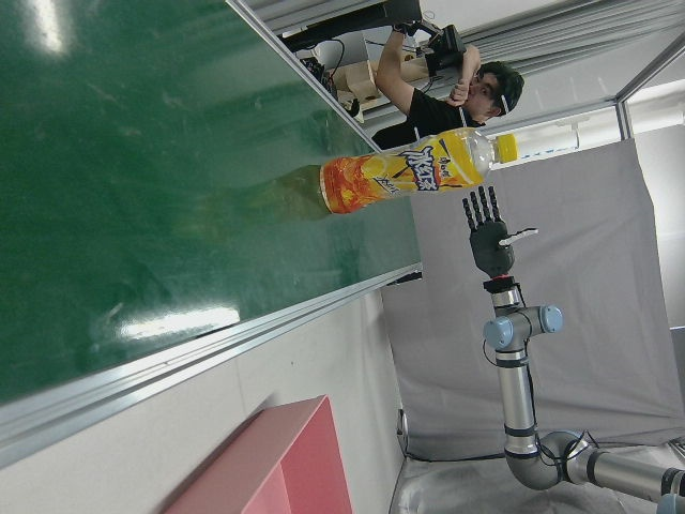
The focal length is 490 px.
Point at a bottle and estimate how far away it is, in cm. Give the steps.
Location: (457, 157)
Edges: (413, 144), (423, 190)
Apparent span = sqrt((423 - 413)**2 + (190 - 144)**2) = 47 px
Physical span ~ 5.2 cm
Distance from the camera = focal length * physical span / apparent span = 490 * 5.2 / 47 = 54.2 cm
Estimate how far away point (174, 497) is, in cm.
52.9
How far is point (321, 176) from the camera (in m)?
0.56
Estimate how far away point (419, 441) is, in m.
1.75
